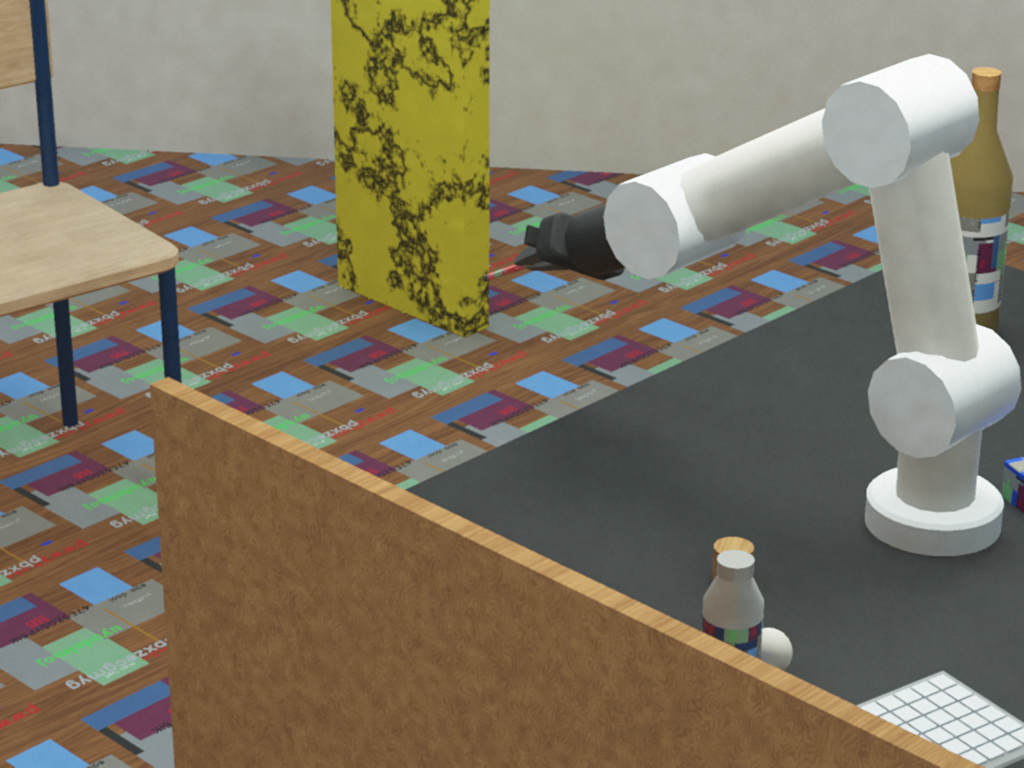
measured depth of the surface at (1007, 104) - 17.6 ft
the surface at (975, 163) depth - 8.4 ft
the surface at (885, 366) camera distance - 7.2 ft
lens-to-surface at (163, 247) distance - 12.8 ft
